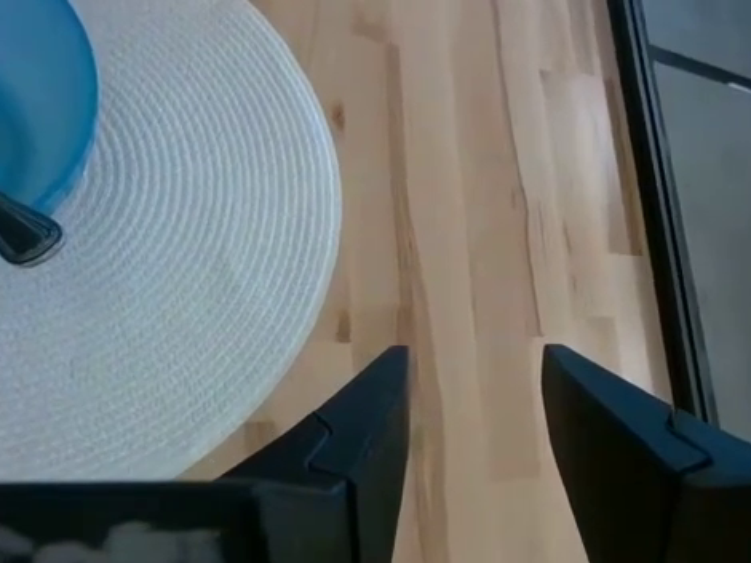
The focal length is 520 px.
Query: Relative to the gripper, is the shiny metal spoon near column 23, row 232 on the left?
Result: yes
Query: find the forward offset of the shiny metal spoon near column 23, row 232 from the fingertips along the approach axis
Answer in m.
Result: 0.09
